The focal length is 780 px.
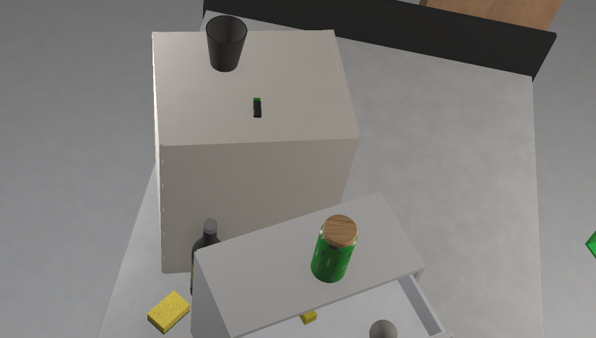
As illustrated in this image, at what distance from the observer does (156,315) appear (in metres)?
1.83

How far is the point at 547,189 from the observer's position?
3452 mm

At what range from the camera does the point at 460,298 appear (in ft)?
6.56

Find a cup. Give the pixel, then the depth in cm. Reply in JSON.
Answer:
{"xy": [225, 33], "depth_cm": 165.7}

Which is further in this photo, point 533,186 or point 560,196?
point 560,196

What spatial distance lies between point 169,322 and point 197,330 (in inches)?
3.94

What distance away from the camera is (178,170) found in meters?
1.60

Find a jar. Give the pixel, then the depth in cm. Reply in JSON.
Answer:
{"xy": [334, 248], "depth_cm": 144.9}

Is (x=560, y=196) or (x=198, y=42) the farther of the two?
(x=560, y=196)

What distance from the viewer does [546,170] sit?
3.52m

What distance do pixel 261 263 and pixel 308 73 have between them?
16.71 inches

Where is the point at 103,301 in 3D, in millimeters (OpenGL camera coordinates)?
(-712, -483, -2865)

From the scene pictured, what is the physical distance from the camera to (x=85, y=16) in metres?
3.71

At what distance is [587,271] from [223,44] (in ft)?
7.29

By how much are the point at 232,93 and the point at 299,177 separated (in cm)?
22.8

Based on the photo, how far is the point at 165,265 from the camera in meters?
1.90

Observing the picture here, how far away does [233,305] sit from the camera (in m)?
1.50

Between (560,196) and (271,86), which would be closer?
(271,86)

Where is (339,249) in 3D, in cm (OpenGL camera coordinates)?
(7.6, -14.9, -144.8)
